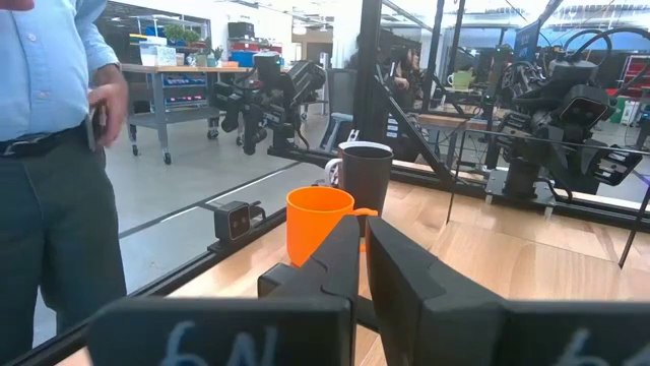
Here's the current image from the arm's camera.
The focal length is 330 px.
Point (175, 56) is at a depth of 353.9 cm.
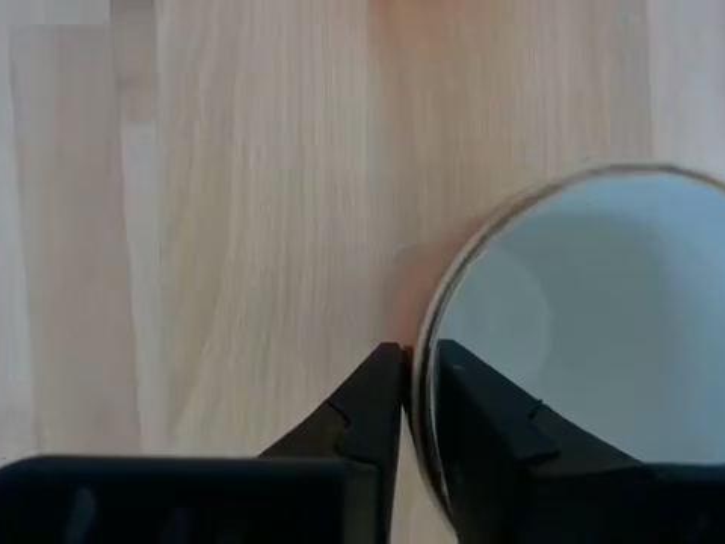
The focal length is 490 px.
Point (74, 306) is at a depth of 25.0 cm.
